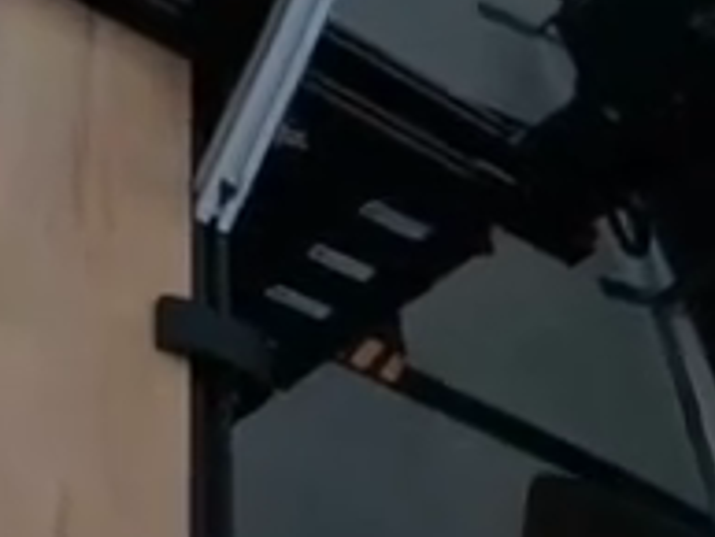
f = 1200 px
What's the camera depth reading for the point at (290, 457) in centimetres? Roughly is fine. Format: JSON

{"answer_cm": 173}

What distance is the point at (201, 35) from the camera at in centimetres? Roughly is fine. Format: JSON

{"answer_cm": 61}

Let me know the depth of the point at (505, 353). I need it in centimetres. Roughly is fine. Format: JSON

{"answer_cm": 227}

distance camera the point at (198, 309)
I need it in centimetres. Roughly is fine. Format: JSON

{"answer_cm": 51}

